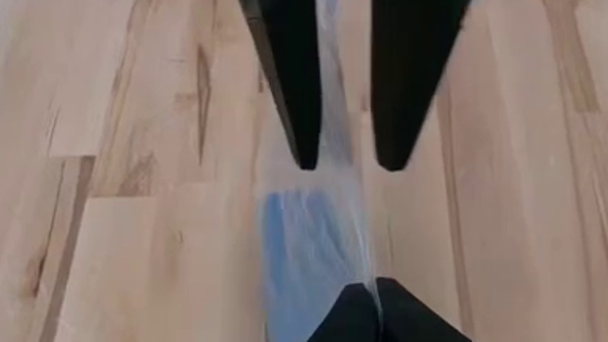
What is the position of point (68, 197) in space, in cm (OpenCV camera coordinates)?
(-14.7, 1.7, 32.7)

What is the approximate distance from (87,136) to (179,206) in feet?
0.29

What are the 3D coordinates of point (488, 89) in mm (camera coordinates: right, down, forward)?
(124, -54, 344)

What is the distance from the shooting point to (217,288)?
0.940ft

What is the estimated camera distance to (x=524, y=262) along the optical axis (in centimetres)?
27.9

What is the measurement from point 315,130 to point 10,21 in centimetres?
39.3

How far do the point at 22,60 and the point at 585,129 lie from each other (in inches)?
15.51

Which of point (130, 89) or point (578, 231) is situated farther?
point (130, 89)

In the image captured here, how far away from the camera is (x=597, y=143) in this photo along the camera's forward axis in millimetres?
315

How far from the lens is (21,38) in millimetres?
403

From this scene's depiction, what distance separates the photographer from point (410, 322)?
0.264 ft

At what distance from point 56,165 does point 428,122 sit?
0.24m

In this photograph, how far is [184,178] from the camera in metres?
0.33

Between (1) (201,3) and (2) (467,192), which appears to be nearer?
(2) (467,192)

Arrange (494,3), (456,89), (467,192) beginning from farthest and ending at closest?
(494,3), (456,89), (467,192)

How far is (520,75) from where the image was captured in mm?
348

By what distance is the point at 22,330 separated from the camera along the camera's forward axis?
11.15 inches

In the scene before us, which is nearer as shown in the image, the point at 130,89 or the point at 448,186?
the point at 448,186

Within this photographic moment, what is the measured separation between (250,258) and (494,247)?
140 millimetres

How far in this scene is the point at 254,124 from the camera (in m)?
0.34

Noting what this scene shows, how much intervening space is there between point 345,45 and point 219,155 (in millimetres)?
123

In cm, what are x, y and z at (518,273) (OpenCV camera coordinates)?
(11.9, 5.7, 27.6)

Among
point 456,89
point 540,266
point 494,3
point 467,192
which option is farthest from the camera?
point 494,3
